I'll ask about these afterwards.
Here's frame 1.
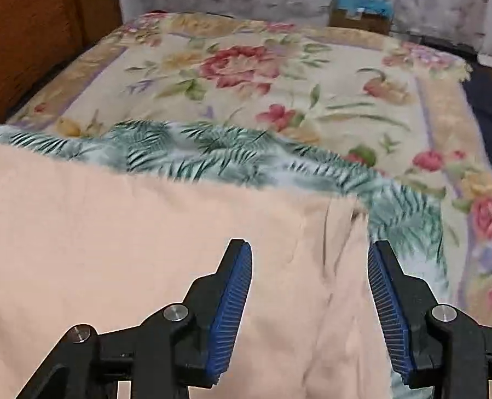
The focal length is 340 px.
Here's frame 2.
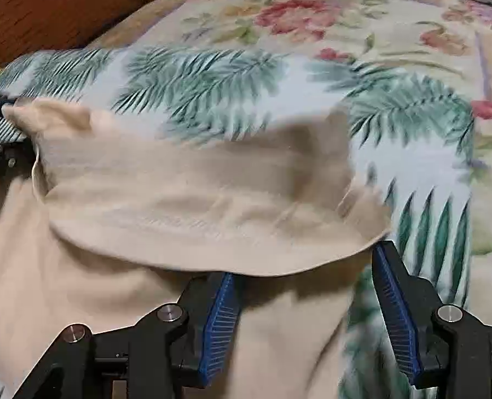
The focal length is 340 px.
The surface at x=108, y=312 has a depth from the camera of 12.0 centimetres.
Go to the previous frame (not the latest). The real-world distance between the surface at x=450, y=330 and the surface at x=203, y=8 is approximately 221.4 centimetres.
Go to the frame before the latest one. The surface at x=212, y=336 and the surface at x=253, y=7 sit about 208.3 centimetres from each other.
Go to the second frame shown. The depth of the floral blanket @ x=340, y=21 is 82.7 centimetres.
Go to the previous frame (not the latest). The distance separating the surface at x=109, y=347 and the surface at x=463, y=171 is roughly 79.2 centimetres.
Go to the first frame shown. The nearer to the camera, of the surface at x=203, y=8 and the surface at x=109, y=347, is the surface at x=109, y=347.
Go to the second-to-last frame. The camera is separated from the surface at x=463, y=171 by 66.5 centimetres.
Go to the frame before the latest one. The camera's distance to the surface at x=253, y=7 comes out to 181.3 centimetres.
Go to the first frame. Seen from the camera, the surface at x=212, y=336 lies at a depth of 8.3 centimetres.
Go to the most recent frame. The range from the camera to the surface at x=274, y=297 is 11.3 centimetres.
